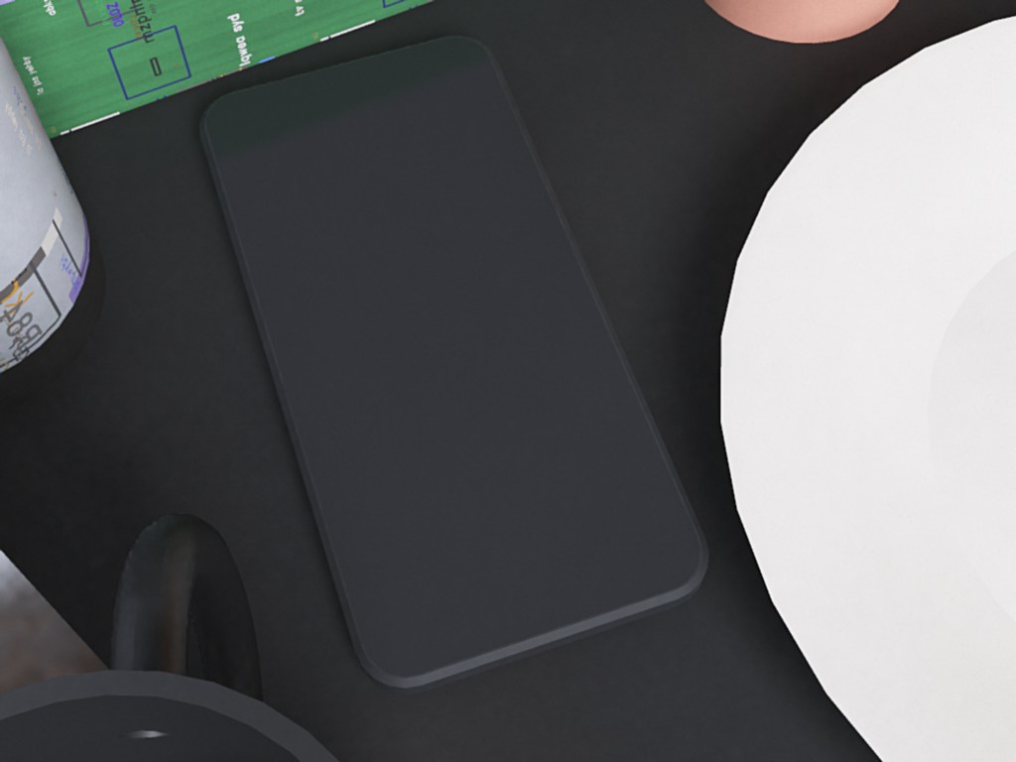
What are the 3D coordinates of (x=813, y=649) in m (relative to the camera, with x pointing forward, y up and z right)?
(0.258, -0.050, 0.057)

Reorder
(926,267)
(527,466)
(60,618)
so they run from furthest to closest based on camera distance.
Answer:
1. (926,267)
2. (527,466)
3. (60,618)

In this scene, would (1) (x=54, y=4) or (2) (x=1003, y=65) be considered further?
(2) (x=1003, y=65)

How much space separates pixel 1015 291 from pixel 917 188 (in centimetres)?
3.3

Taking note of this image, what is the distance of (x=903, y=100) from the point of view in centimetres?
32.1

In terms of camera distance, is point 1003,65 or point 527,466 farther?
point 1003,65

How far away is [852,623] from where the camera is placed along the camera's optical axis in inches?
10.45

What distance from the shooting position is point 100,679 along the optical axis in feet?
0.535

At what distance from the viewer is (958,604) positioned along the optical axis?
0.279 meters

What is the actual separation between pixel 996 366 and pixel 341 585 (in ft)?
0.499

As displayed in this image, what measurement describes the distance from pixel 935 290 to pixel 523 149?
0.101 meters

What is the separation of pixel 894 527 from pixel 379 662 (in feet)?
0.357

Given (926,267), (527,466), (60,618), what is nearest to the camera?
(60,618)

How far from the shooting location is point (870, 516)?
0.284m

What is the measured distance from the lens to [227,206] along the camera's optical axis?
12.66 inches

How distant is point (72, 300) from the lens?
11.82 inches

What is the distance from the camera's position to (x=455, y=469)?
0.291 metres

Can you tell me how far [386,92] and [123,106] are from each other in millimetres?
66

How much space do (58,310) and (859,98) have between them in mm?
186

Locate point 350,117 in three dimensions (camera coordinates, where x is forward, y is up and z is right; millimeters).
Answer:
(333, 64, -38)

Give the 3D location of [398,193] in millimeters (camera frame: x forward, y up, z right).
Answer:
(323, 44, -26)

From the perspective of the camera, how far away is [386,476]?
11.41 inches

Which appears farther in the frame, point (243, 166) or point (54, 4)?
point (243, 166)
